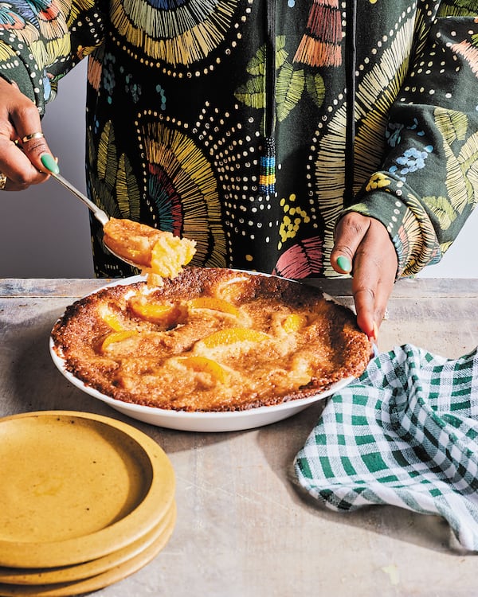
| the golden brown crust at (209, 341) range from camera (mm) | 847 |
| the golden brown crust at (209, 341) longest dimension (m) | 0.259 |
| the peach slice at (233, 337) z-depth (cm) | 85.5 |
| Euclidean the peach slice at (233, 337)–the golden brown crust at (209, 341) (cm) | 2.1 |
